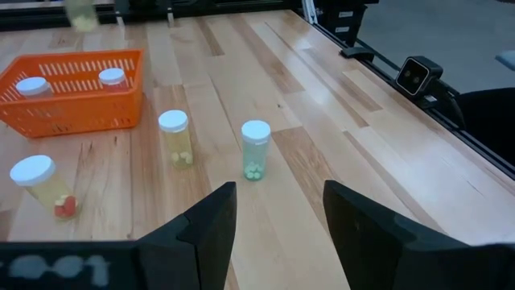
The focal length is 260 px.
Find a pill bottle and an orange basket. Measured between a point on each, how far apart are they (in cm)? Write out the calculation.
Pill bottle: pixel (35, 176), depth: about 19.1 cm
Orange basket: pixel (83, 109), depth: about 28.3 cm
Offset in the image plane: about 6.9 cm
Depth offset = 28.3 - 19.1 = 9.2 cm
Total distance = sqrt(offset in the image plane^2 + depth offset^2) = sqrt(6.9^2 + 9.2^2) = 11.5 cm
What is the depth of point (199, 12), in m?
0.613
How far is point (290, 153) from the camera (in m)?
0.305
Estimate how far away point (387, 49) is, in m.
2.387
